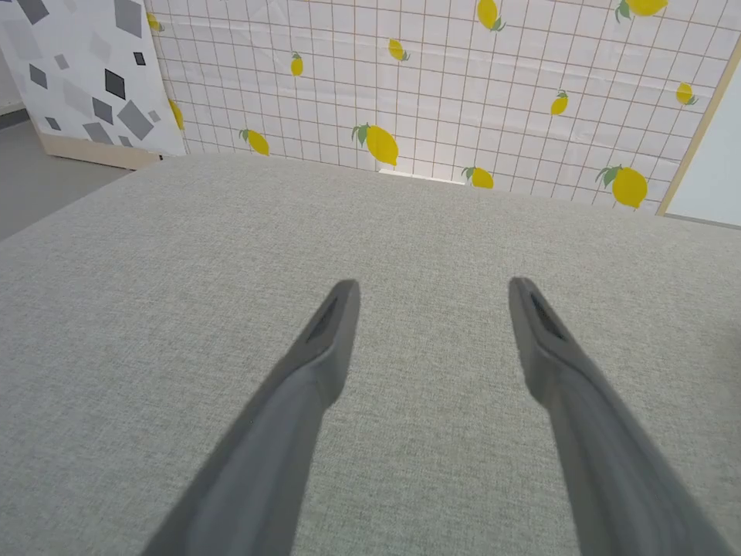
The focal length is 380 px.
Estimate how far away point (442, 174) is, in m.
0.908
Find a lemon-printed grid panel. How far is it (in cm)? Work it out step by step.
Location: (428, 93)
Endpoints: (179, 106), (707, 106)
Apparent size = 707 − 179 = 528 px
Physical size ≈ 119.3 cm
Depth = focal length × physical size / apparent size = 380 × 119.3 / 528 = 85.9 cm
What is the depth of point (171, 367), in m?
0.205
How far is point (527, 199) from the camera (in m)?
0.401
